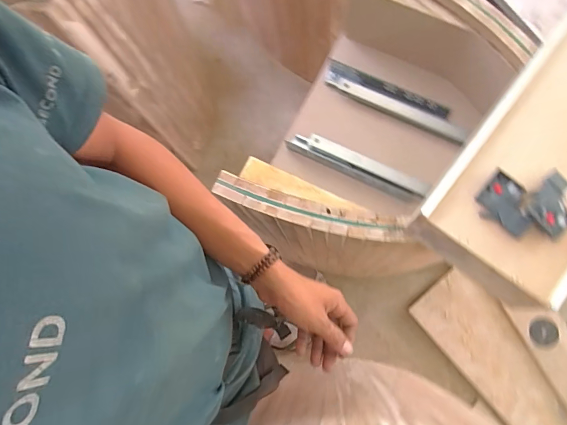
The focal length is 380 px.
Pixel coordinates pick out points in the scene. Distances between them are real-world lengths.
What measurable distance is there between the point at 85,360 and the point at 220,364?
8.70 inches

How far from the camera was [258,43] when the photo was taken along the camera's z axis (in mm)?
1889

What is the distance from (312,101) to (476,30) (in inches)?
15.30

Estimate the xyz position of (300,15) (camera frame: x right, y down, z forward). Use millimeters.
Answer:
(70, -783, 1491)

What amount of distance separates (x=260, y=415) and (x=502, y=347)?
1.077 meters

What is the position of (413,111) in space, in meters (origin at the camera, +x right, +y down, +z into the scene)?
(0.301, -0.232, 0.838)

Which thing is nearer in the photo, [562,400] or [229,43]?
[562,400]

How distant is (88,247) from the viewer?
0.738 ft

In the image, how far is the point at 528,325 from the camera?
1341 millimetres

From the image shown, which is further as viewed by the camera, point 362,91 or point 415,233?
point 362,91

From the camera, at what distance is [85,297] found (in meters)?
0.224

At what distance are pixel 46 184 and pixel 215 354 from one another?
26.6cm

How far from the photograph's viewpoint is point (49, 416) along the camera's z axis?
209mm

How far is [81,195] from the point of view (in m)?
0.226

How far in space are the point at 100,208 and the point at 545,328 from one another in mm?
1623

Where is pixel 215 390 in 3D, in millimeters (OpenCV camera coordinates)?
(-73, 197, 423)

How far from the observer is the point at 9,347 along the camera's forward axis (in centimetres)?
18.4

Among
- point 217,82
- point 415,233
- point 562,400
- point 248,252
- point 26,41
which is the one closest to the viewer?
point 26,41

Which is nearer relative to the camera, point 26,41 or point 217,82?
point 26,41

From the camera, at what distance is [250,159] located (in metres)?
0.695

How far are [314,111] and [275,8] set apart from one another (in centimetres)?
91.1

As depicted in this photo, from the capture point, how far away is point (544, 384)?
131.9 centimetres

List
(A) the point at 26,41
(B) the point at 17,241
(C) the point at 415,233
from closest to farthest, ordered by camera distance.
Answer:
1. (B) the point at 17,241
2. (A) the point at 26,41
3. (C) the point at 415,233
